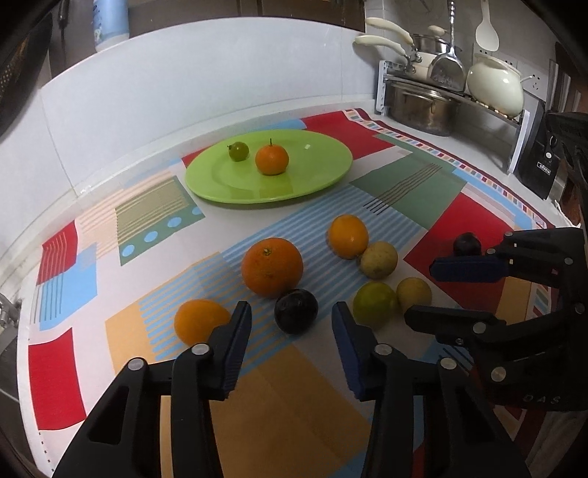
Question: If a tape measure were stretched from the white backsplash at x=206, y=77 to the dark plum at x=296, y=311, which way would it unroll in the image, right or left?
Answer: right

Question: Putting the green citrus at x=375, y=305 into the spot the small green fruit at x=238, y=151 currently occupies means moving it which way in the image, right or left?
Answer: left

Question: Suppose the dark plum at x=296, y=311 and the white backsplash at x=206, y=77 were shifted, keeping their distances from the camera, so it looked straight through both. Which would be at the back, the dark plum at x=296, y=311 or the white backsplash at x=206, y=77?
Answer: the white backsplash

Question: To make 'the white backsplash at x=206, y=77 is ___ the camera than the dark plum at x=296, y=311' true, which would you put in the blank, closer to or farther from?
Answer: farther from

